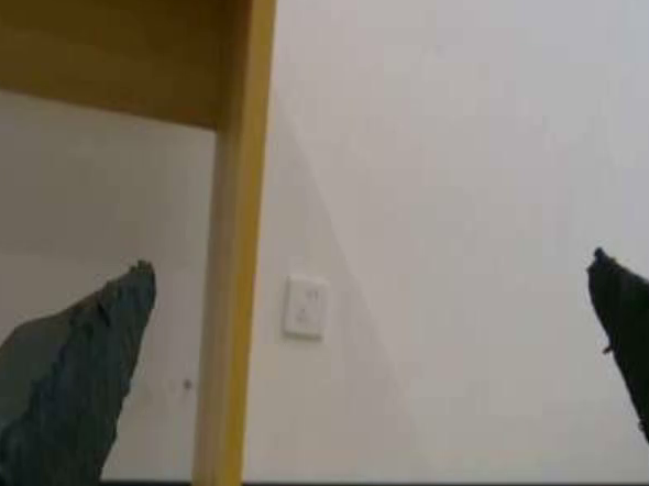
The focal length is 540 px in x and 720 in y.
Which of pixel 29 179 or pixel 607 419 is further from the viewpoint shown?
pixel 607 419

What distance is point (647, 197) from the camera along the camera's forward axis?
4.291ft

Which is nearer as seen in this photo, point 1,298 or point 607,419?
point 1,298

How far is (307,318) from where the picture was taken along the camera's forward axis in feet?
3.64

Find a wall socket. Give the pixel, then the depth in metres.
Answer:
[306,307], 1.107 metres

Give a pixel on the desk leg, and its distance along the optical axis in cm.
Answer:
(227,327), 61.9 cm

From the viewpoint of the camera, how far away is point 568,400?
50.28 inches

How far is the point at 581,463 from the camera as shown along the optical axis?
1294 mm

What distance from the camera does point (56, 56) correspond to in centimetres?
88.8

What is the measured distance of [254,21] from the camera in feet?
1.91

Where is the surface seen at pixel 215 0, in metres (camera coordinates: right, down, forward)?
(-0.188, -0.312, 0.945)

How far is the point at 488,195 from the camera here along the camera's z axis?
119.7 centimetres

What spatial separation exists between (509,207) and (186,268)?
0.71 meters

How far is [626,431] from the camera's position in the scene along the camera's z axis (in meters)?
1.32

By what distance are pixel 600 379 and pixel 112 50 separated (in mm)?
1209

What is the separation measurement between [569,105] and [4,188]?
3.848ft

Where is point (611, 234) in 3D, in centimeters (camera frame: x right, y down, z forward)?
(69.0, -1.4, 128.1)

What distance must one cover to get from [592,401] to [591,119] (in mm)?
514

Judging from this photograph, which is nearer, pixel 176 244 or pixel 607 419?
pixel 176 244
